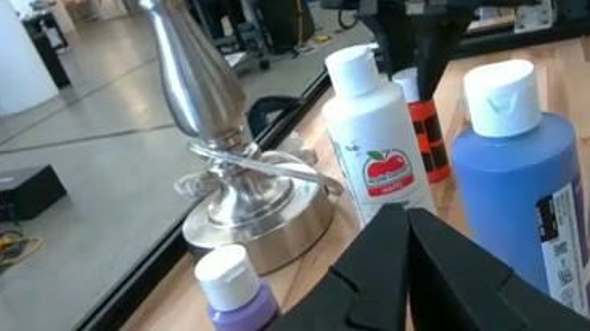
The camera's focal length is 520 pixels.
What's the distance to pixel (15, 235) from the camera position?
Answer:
264.0cm
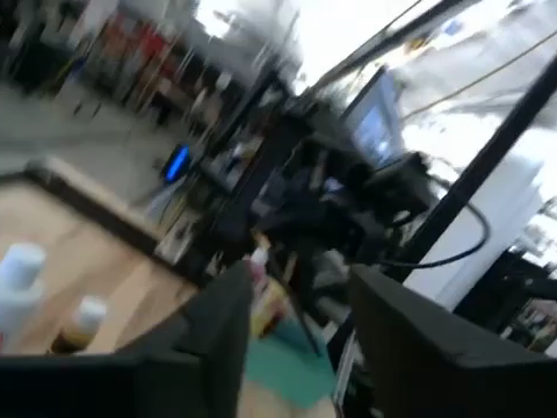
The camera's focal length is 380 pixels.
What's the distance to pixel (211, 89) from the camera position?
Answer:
398.5cm
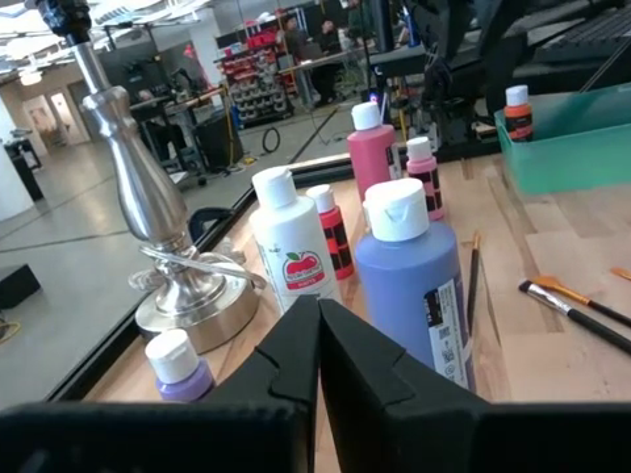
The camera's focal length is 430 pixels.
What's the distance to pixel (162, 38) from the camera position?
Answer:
401.4cm
